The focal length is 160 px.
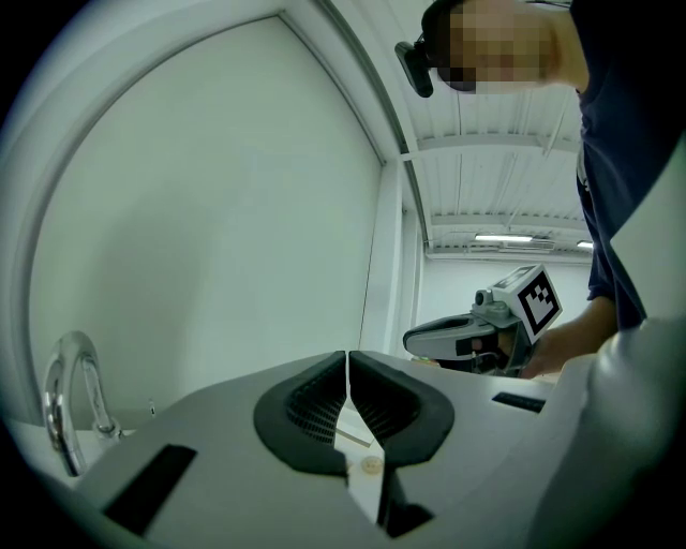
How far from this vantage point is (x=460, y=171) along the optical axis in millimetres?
1623

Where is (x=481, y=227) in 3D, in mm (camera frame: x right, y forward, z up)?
(2612, 2470, 878)

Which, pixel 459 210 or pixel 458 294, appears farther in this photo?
pixel 458 294

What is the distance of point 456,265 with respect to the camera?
3.724 meters

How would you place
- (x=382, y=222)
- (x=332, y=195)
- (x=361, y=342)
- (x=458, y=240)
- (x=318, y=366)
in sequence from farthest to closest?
(x=458, y=240), (x=382, y=222), (x=361, y=342), (x=332, y=195), (x=318, y=366)

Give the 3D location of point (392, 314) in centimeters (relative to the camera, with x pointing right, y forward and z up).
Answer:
(39.5, 127.0, -33.5)

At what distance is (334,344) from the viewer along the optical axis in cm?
88.6

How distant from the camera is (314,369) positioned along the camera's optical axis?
0.079 m

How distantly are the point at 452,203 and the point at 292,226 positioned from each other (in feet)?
9.270

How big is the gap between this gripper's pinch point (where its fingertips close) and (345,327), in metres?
0.911

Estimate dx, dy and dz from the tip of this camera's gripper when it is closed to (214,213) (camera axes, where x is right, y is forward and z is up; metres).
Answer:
(-0.344, 0.229, 0.209)

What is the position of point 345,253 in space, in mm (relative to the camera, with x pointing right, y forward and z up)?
(7, 937, 119)

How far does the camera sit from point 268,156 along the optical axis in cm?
45.0

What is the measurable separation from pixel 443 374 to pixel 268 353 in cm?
58.3

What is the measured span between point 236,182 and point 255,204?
0.284 feet

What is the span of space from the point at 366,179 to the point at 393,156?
0.600m

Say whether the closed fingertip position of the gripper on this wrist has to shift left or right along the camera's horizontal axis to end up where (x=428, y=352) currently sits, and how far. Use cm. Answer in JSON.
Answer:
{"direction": "right", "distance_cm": 8.3}

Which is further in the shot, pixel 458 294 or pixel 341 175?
pixel 458 294

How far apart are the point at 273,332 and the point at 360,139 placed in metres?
1.424

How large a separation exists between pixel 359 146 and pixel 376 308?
125.8 centimetres

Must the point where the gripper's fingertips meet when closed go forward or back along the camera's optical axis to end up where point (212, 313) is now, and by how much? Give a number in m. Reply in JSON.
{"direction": "forward", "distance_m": 0.237}

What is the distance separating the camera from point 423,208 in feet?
7.605

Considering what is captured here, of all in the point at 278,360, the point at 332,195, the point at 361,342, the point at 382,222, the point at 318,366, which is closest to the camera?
the point at 318,366

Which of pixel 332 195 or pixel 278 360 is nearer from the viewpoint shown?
pixel 278 360

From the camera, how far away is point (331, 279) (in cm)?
82.8

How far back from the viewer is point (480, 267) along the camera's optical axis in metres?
3.402

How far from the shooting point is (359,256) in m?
1.111
